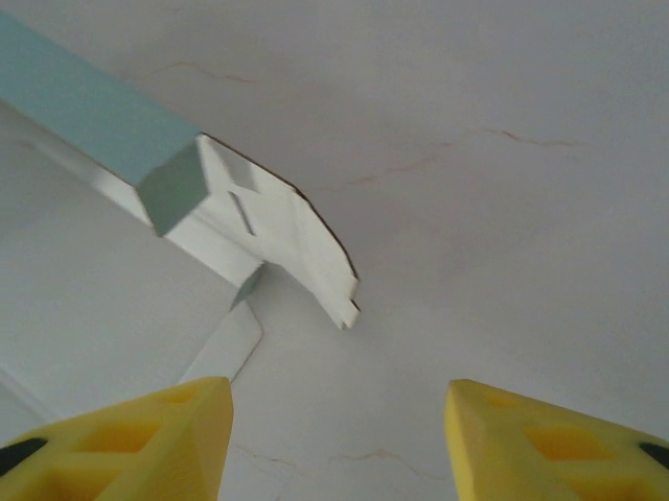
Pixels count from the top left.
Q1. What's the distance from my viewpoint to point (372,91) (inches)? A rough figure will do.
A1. Maybe 12 inches.

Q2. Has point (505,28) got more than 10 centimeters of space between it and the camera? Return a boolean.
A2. true

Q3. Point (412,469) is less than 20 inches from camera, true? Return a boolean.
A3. true

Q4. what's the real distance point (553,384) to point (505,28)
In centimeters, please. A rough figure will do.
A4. About 24 centimeters apart.

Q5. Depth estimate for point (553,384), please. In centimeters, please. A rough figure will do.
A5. Maybe 22 centimeters.

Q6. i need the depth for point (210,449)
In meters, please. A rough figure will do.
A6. Somewhere near 0.08 meters.

